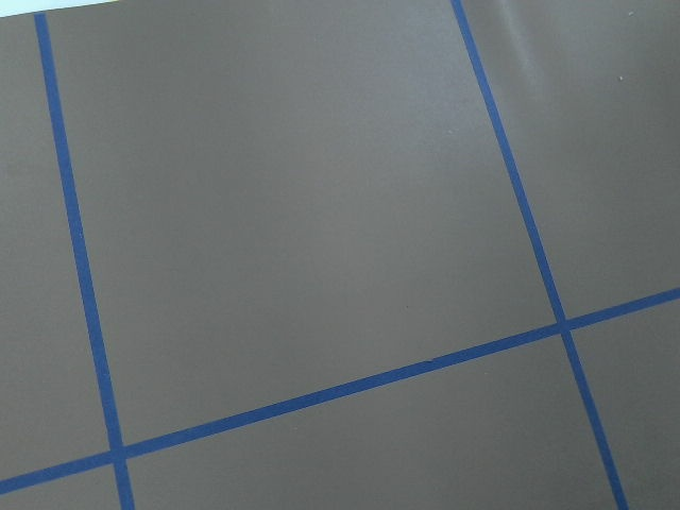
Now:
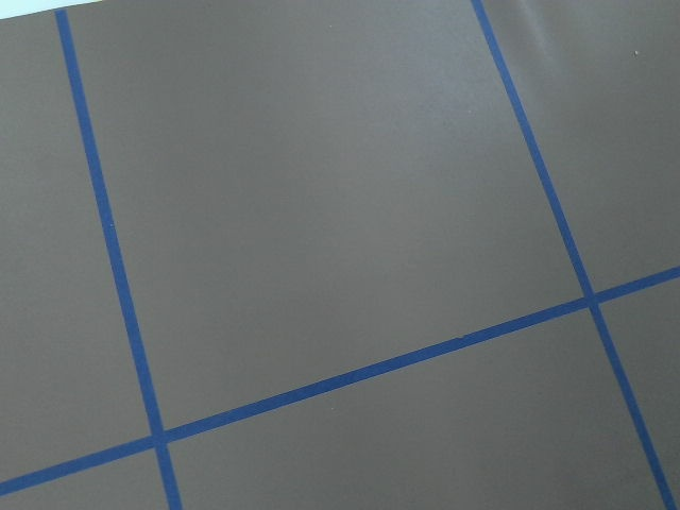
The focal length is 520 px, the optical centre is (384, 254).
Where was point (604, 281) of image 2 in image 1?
[576, 307]
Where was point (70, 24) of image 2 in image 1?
[49, 26]
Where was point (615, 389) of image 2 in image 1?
[584, 417]
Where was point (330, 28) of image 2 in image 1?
[314, 41]
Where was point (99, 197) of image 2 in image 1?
[69, 204]
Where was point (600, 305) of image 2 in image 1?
[572, 332]
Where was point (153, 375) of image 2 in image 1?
[116, 389]
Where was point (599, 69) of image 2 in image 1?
[582, 94]
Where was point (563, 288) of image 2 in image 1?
[536, 313]
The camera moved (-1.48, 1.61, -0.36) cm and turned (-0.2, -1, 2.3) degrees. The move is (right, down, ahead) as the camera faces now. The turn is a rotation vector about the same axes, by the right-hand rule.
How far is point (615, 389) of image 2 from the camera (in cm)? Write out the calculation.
Match in image 1: (584, 417)
Lens distortion: small
Corrected for the turn = (584, 417) rotated by (0.2, 1, -2.3) degrees = (601, 408)
Shift in y = 408 - 389 = 19 px
Pixels from centre = 408 - 254 = 154 px
Depth = (focal length · move down - pixels from centre · move ahead) / shift = (520 · 1.61 - 154 · (-0.36)) / 19 = (837.2 - (-55.44)) / 19 = 892.64 / 19 = 47.0 cm
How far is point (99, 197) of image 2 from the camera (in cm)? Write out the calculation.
Match in image 1: (69, 204)
Lens distortion: small
Corrected for the turn = (69, 204) rotated by (0.2, 1, -2.3) degrees = (79, 215)
Shift in x = 79 - 99 = -20 px
Pixels from centre = 79 - 384 = -305 px
Depth = (focal length · move right - pixels from centre · move ahead) / shift = (520 · (-1.48) - (-305) · (-0.36)) / (-20) = (-769.6 - 109.8) / (-20) = -879.4 / (-20) = 44.0 cm
